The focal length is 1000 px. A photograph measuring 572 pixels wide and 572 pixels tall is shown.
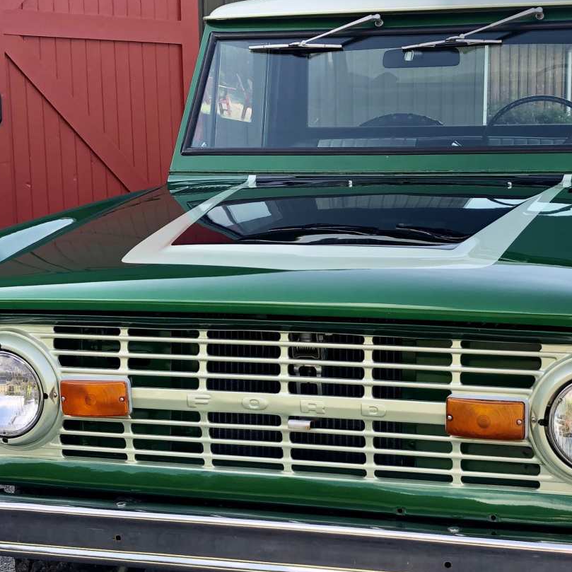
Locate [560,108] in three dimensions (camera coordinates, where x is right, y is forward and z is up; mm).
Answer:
(868, 3159, 560)

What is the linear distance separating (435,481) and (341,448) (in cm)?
20

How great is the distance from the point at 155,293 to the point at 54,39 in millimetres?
6041

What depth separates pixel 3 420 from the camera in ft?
7.23

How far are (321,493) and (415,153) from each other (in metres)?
1.48

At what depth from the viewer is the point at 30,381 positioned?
2183mm

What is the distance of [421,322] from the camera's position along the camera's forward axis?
1.91 m

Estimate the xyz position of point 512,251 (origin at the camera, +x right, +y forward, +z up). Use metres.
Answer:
(0.48, 2.12, 0.07)

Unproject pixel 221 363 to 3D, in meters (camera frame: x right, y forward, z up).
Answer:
(-0.13, 2.08, -0.16)

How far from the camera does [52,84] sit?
25.1 ft

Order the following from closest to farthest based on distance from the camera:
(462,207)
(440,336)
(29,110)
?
(440,336), (462,207), (29,110)

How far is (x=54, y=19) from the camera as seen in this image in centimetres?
761

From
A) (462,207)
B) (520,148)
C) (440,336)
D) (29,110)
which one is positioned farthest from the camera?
(29,110)

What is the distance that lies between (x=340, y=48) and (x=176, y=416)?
1.67 m

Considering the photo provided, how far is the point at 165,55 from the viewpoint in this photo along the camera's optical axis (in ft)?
27.6

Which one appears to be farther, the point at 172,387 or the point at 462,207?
the point at 462,207

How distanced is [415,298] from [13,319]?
875mm

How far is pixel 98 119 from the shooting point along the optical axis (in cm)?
802

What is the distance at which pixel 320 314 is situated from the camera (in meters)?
1.96

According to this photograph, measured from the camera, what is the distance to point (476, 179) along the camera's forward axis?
306 centimetres

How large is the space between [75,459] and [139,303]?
0.41 m

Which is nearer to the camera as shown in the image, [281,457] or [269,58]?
[281,457]

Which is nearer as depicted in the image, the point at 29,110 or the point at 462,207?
the point at 462,207
